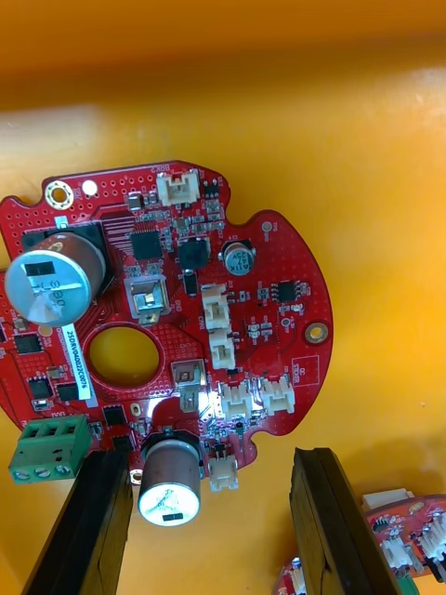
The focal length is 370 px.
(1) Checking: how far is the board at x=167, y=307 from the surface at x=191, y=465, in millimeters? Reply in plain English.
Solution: The board at x=167, y=307 and the surface at x=191, y=465 sit about 47 millimeters from each other.
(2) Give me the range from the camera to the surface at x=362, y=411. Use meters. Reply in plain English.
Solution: The depth of the surface at x=362, y=411 is 0.132 meters.
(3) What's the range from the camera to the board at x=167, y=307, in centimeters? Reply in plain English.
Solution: The board at x=167, y=307 sits 8.9 centimeters from the camera.
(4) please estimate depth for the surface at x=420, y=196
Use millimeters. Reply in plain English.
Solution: Looking through the camera, the surface at x=420, y=196 is about 104 millimeters away.
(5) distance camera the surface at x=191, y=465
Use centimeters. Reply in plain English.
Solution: The surface at x=191, y=465 has a depth from the camera of 10.2 centimeters.
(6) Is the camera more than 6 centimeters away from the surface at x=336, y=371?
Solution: yep
